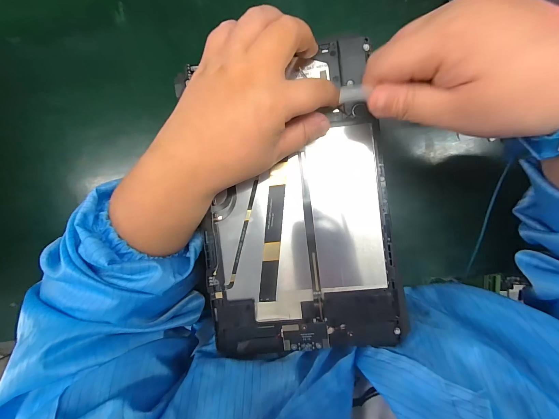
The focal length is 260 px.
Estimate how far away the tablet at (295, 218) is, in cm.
20.9
